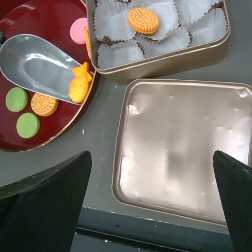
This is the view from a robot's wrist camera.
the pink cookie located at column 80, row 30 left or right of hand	left
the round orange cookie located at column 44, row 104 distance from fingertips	27.5 centimetres
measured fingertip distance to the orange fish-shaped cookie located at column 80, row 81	22.5 centimetres
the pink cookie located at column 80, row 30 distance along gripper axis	26.9 centimetres
